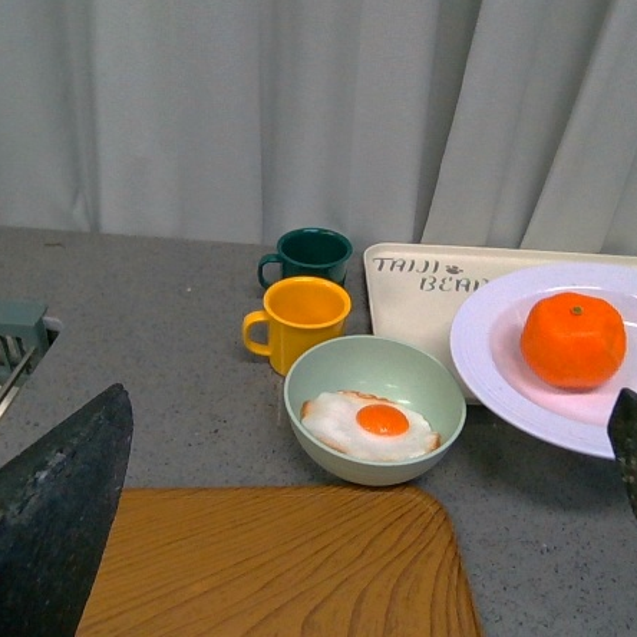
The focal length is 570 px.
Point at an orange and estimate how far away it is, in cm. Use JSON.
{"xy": [574, 336], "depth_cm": 41.9}
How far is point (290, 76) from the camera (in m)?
0.615
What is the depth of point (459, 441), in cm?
46.9
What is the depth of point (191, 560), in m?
0.349
